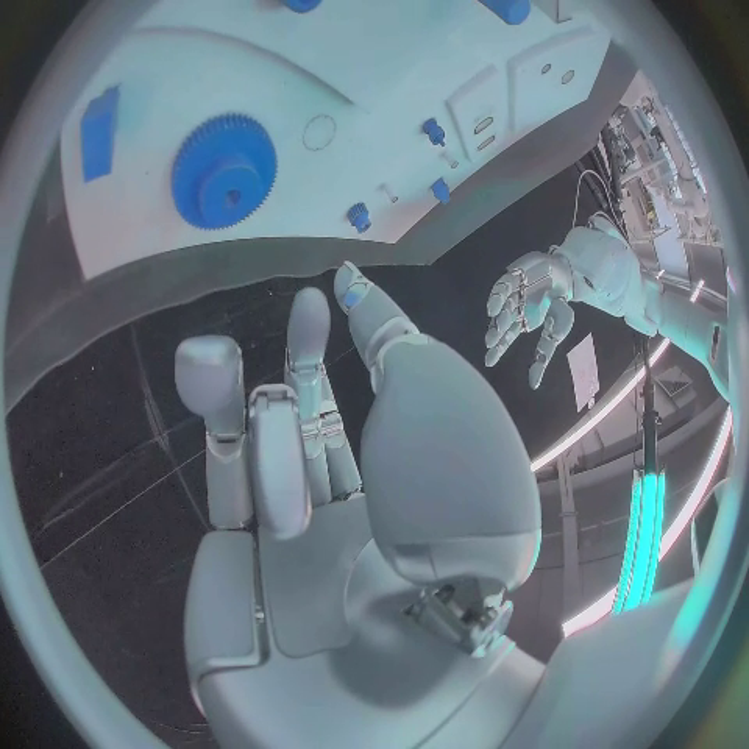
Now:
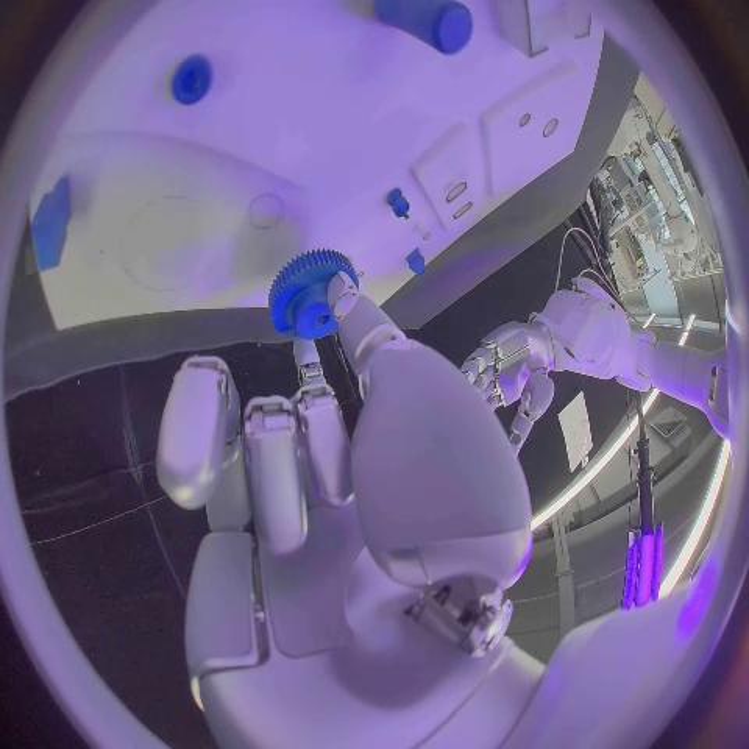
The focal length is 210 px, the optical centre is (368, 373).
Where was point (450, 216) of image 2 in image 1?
[474, 147]
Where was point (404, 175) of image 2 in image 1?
[440, 106]
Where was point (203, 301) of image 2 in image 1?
[245, 230]
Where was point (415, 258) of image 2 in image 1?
[440, 186]
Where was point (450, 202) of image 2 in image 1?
[477, 133]
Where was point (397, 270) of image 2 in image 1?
[423, 197]
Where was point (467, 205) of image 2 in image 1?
[490, 138]
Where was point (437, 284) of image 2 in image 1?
[455, 215]
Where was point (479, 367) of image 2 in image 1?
[504, 289]
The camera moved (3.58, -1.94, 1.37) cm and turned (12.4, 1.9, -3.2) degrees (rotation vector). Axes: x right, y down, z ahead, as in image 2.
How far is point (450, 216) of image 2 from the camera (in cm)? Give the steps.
Match in image 1: (474, 147)
Lens distortion: too large to triangulate
Depth by eye ≈ 19.6 cm
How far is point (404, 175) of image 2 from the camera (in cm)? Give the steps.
Match in image 1: (440, 106)
Lens distortion: too large to triangulate
Depth by eye ≈ 13.6 cm
